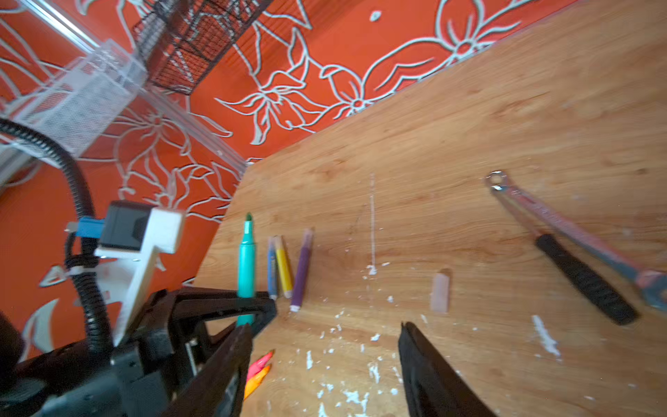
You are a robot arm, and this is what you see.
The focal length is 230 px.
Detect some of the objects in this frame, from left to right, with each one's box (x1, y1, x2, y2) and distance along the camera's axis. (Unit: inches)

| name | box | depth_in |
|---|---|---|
| white plastic basket | [14, 40, 147, 166] | 18.4 |
| black wire basket | [133, 0, 272, 95] | 20.7 |
| yellow marker | [274, 236, 293, 299] | 16.2 |
| purple marker | [290, 229, 314, 312] | 15.3 |
| white eraser | [430, 272, 450, 313] | 9.7 |

